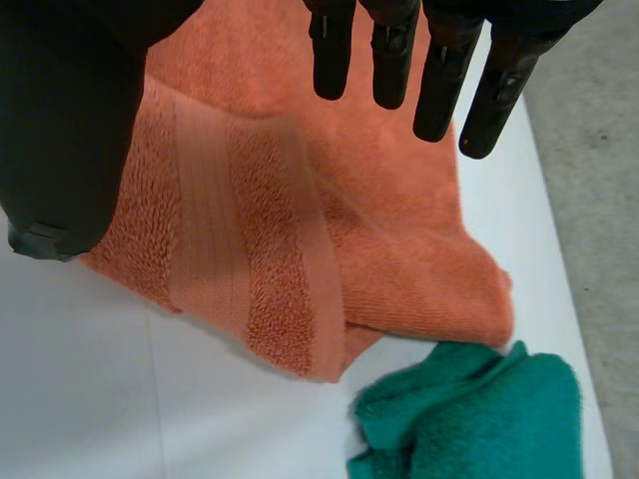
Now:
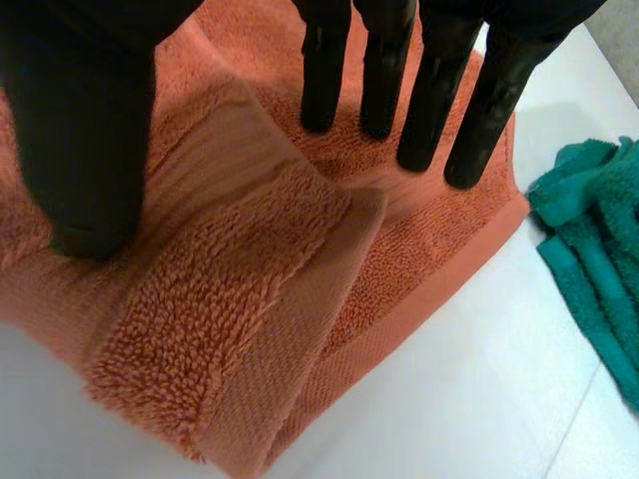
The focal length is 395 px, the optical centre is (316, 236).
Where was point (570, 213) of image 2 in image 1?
[388, 442]
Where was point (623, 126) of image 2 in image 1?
[544, 317]
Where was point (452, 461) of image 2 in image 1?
out of view
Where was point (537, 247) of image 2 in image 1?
[347, 461]
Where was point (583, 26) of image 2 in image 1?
[546, 200]
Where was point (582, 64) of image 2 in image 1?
[525, 241]
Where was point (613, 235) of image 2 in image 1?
out of view
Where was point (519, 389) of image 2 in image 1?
out of view
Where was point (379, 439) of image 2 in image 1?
out of view
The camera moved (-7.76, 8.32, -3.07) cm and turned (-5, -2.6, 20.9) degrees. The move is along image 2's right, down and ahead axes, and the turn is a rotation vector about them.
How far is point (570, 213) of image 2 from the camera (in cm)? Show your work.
In image 1: (388, 442)
Lens distortion: small
Without the rotation = (388, 442) rotated by (5, 2.6, -20.9) degrees = (465, 362)
Disparity in y = 362 - 213 = 149 px
Pixels from centre = 362 - 236 = 126 px
Depth = (focal length * move down - pixels from centre * move ahead) / disparity = (395 * 8.32 - 126 * (-3.07)) / 149 = (3286.4 - (-386.82)) / 149 = 3673.22 / 149 = 24.7 cm
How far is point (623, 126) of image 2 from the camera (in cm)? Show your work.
In image 1: (544, 317)
Lens distortion: small
Without the rotation = (544, 317) rotated by (5, 2.6, -20.9) degrees = (575, 193)
Disparity in y = 193 - 126 = 67 px
Pixels from centre = 193 - 236 = -43 px
Depth = (focal length * move down - pixels from centre * move ahead) / disparity = (395 * 8.32 - (-43) * (-3.07)) / 67 = (3286.4 - 132.01) / 67 = 3154.39 / 67 = 47.1 cm
